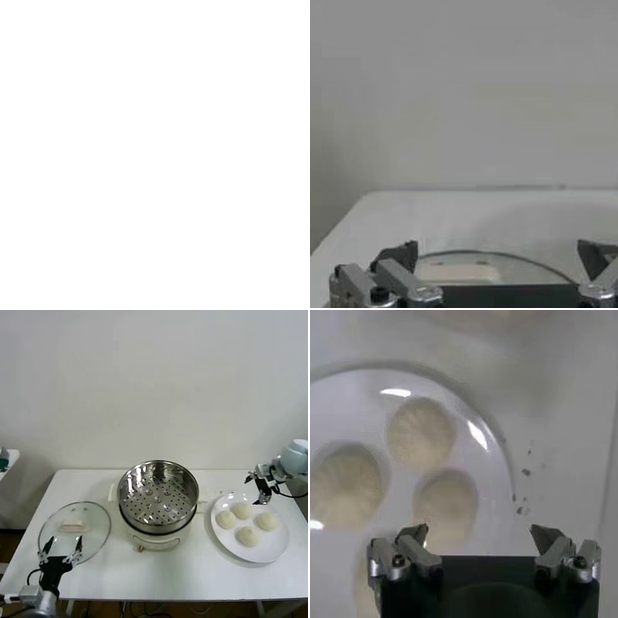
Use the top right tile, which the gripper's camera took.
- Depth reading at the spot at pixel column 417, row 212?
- 24.7 inches
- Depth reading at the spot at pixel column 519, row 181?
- 27.6 inches
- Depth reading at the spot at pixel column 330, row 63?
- 26.8 inches
